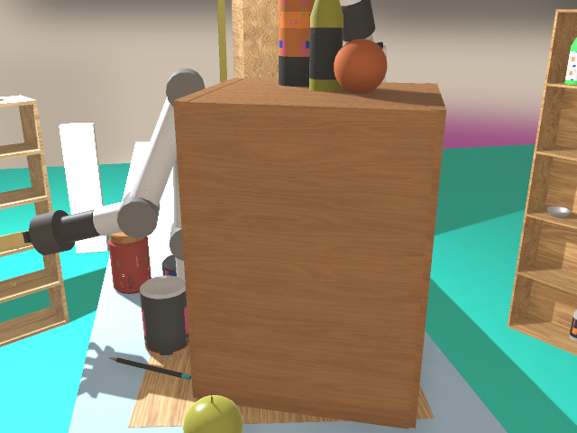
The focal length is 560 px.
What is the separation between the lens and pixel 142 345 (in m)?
0.92

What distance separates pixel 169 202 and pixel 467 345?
1.49 metres

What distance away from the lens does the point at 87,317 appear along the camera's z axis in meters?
2.62

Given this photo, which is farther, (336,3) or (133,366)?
(133,366)

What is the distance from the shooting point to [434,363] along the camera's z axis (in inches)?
34.57

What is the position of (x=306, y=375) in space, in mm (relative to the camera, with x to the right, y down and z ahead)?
(23, 210, 744)

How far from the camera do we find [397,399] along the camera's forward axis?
0.73m

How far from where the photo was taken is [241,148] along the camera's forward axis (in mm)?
656

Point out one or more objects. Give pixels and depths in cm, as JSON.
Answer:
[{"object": "ball", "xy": [360, 66], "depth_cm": 67.7}, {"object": "jar", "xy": [129, 262], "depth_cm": 106.5}, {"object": "can", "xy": [164, 316], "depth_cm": 86.4}, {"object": "pencil", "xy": [152, 368], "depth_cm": 85.5}]

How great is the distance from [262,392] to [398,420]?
7.20 inches

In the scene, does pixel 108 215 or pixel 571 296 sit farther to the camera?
pixel 571 296

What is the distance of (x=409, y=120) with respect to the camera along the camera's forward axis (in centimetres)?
60.7

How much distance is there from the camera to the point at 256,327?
0.73 metres

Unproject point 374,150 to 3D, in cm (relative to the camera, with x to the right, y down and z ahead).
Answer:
(9.5, -7.3, 62.6)

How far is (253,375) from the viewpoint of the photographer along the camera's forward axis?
761mm

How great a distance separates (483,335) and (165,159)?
199.7 centimetres

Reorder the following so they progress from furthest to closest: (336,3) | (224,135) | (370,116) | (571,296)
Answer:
1. (571,296)
2. (336,3)
3. (224,135)
4. (370,116)

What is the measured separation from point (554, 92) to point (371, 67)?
6.116ft
